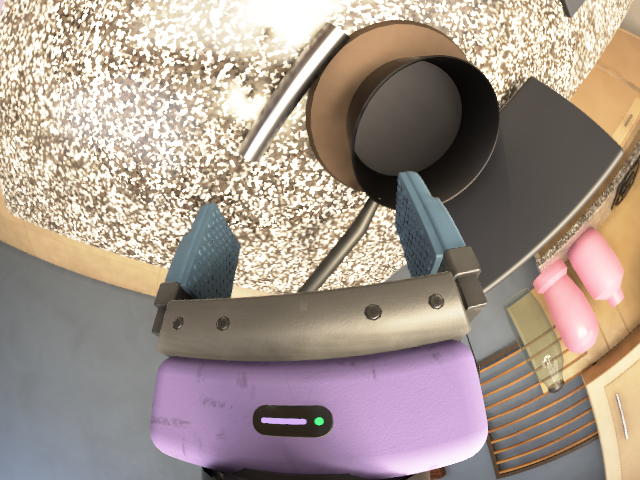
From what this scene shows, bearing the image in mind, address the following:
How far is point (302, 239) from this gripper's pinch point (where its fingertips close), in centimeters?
26.1

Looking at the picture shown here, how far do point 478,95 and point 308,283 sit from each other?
0.306 metres

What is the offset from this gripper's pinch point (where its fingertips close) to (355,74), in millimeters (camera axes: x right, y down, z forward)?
(41, -151, 75)

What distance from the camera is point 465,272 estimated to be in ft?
0.227

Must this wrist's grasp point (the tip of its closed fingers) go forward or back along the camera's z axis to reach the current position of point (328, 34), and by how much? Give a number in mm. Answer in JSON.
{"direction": "forward", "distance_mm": 30}

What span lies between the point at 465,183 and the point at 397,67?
0.175 meters

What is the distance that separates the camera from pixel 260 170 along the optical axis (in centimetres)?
28.3

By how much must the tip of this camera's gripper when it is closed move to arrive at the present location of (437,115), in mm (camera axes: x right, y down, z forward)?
(145, -133, 111)

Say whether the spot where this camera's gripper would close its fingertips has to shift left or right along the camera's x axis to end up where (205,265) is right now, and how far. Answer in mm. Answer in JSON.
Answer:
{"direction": "left", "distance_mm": 47}

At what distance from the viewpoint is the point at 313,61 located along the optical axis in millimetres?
177

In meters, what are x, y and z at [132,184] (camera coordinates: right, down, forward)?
(-0.243, -0.072, 0.247)

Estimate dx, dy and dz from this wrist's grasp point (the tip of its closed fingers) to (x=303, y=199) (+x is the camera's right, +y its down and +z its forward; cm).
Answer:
(-1.7, -4.1, 20.0)

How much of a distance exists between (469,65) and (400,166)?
158mm

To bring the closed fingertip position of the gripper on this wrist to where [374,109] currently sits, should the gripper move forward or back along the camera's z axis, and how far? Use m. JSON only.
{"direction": "forward", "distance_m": 0.099}

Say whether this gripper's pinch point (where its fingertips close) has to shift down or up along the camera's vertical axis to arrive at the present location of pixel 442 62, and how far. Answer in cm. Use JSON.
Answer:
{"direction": "up", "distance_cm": 15.8}

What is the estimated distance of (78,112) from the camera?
15.3cm

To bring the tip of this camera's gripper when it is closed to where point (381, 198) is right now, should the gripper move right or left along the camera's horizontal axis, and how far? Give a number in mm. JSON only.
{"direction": "right", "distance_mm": 74}

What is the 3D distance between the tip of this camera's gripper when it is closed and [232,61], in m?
0.183

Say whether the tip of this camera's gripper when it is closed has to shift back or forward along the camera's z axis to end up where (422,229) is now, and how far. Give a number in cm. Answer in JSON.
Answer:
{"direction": "back", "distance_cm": 4.1}

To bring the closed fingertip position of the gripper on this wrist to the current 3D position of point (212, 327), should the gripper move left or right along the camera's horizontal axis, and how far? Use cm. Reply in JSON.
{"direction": "left", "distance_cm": 2.6}
